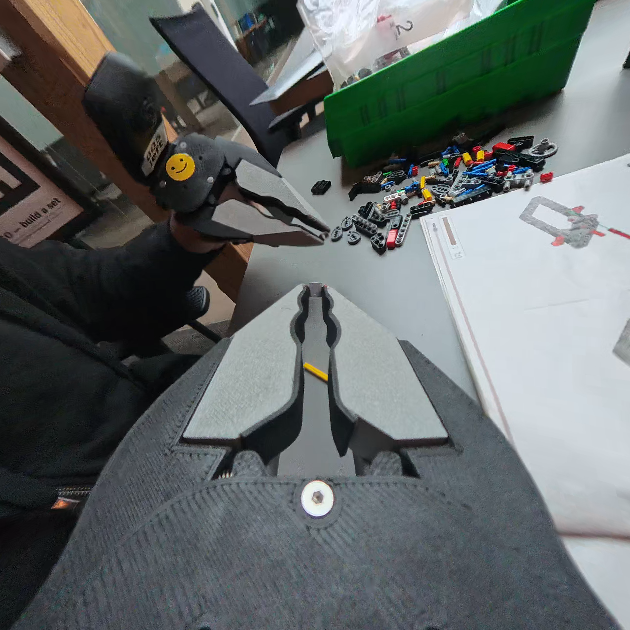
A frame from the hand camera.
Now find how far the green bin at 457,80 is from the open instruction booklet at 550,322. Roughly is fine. 31 centimeters.
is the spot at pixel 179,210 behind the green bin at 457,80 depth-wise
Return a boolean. False
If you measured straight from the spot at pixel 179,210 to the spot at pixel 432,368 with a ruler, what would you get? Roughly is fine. 24 centimeters.
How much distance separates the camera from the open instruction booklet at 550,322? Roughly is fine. 18 centimeters.
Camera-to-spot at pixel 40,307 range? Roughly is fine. 31 centimeters.
